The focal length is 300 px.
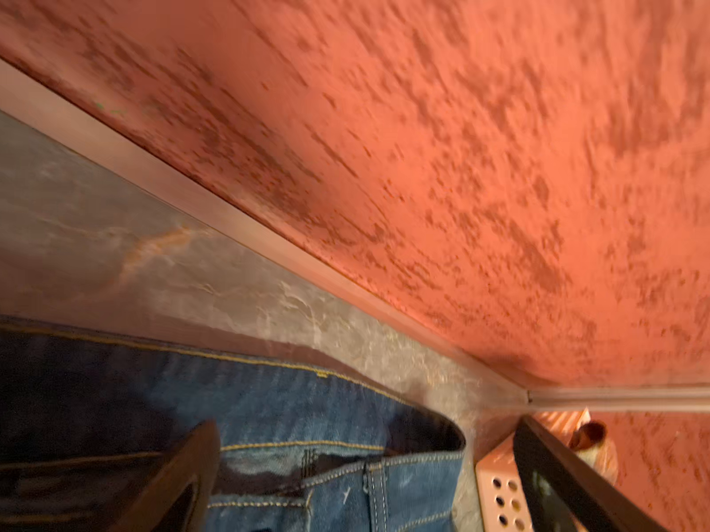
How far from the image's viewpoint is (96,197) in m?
0.128

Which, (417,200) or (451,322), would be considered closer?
(417,200)

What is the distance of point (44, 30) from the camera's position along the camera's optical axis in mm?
118

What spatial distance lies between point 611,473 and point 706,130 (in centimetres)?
33.9

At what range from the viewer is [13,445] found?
97mm

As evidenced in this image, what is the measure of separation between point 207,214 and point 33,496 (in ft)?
0.385

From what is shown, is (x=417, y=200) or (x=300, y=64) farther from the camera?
(x=417, y=200)

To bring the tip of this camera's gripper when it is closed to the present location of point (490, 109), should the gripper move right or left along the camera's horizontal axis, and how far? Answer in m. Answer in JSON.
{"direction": "right", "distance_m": 0.052}

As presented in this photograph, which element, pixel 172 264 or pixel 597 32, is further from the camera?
pixel 172 264

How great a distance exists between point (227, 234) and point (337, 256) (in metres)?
0.087

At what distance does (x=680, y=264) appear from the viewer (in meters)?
0.187

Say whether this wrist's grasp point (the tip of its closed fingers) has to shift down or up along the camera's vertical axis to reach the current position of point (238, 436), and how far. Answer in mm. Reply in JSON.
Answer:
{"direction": "down", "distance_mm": 26}

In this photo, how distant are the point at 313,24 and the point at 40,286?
0.421 feet

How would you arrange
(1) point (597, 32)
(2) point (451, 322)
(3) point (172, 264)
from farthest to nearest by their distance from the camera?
(2) point (451, 322) > (3) point (172, 264) > (1) point (597, 32)

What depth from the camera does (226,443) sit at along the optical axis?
14.1cm

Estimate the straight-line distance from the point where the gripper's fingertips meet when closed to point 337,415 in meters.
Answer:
0.101

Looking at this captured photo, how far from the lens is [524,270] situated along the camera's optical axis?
21.8cm

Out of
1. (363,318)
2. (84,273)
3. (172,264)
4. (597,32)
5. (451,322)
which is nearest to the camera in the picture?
(597,32)

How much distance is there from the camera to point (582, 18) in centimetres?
9.0

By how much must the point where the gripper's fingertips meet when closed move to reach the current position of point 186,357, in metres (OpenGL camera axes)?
(-0.076, 0.013, -0.040)

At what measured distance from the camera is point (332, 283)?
229mm

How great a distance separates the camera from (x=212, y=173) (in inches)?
6.78

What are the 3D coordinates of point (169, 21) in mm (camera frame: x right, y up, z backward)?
(-66, 82, -109)

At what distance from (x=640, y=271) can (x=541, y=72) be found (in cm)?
17.5

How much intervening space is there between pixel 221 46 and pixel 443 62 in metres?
0.083

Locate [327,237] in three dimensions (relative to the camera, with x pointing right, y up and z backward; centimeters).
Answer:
(-1.9, 1.9, -21.5)

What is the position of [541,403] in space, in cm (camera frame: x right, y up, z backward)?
(37.6, -25.8, -58.8)
